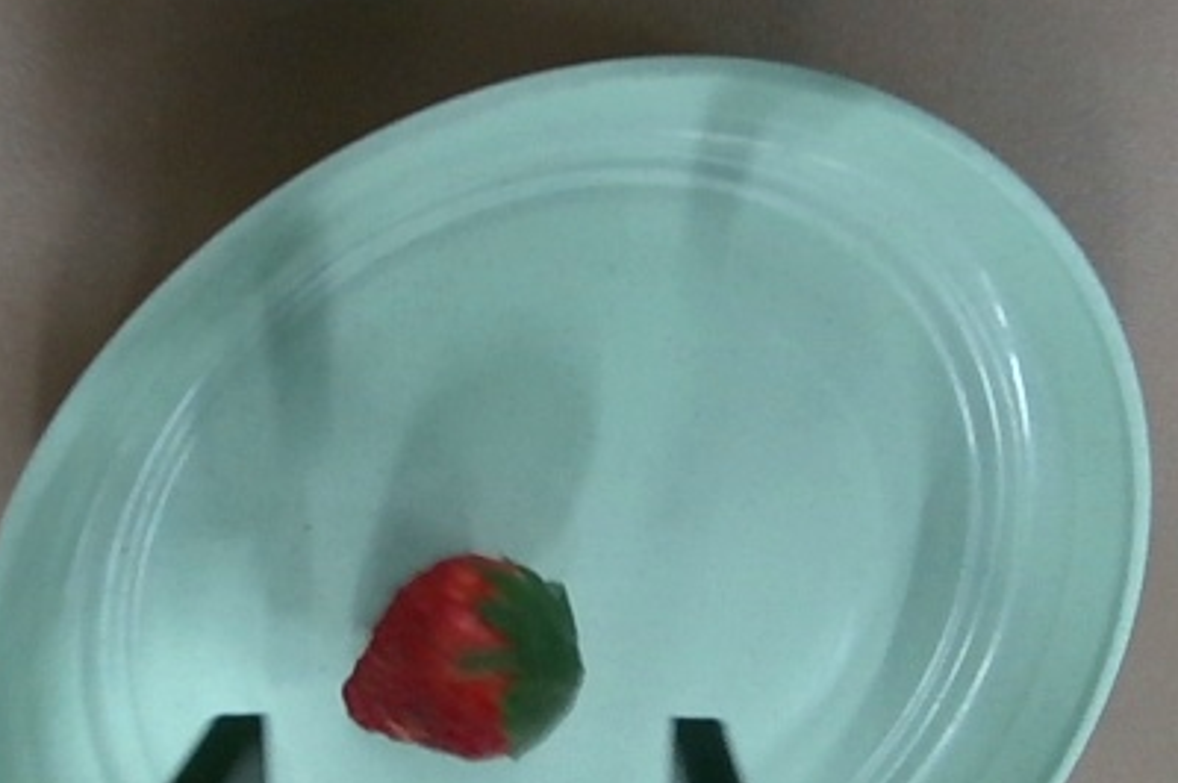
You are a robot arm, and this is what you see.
Operator: Checking: how far is the red strawberry seen at (x=466, y=669) from my camera right now? A rough figure will do.
Robot: 17 centimetres, roughly.
Operator: open gripper how much for the red strawberry seen at (x=466, y=669)? A rough figure will do.
Robot: It measures about 3 centimetres.
Operator: Judging from the image, how far is the red strawberry seen at (x=466, y=669) from the pale mint-green plate seen at (x=717, y=342)? A rough figure will do.
Robot: I'd say 7 centimetres.
